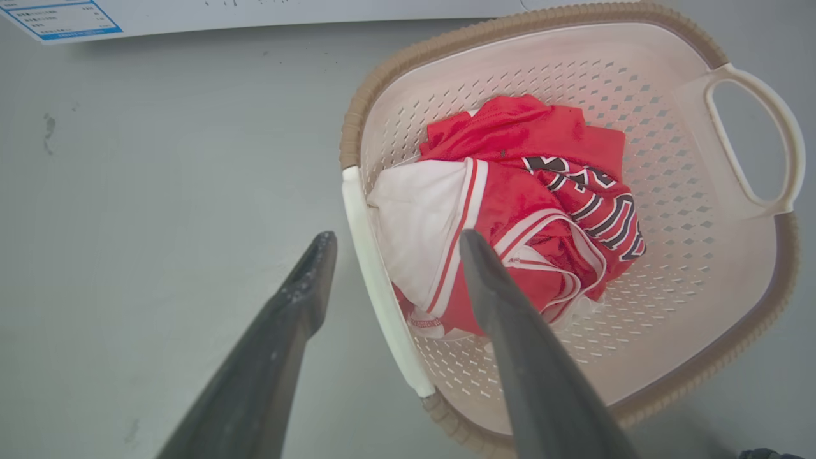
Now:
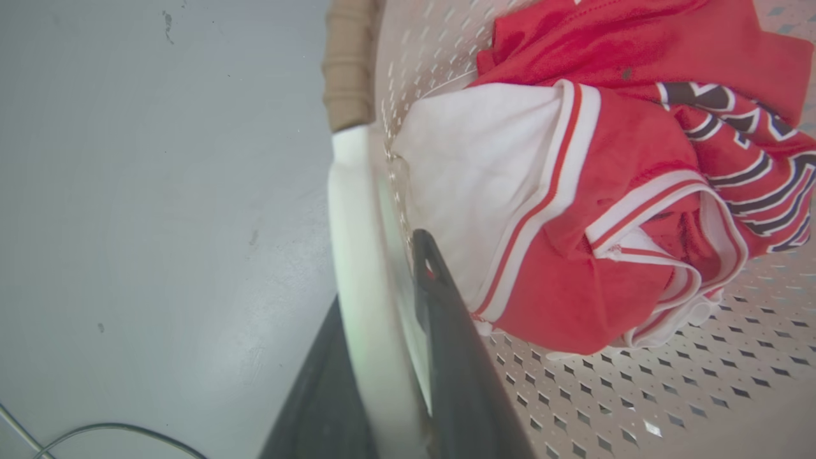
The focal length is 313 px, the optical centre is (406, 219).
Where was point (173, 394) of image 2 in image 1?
out of view
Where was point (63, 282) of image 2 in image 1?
out of view
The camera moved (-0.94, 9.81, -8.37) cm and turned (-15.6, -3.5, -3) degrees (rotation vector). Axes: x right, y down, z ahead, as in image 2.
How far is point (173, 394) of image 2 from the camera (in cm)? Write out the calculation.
In image 1: out of view, so can't triangulate
Depth ~ 30.1 cm
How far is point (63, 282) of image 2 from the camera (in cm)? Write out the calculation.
In image 1: out of view, so can't triangulate
Depth ~ 28.8 cm
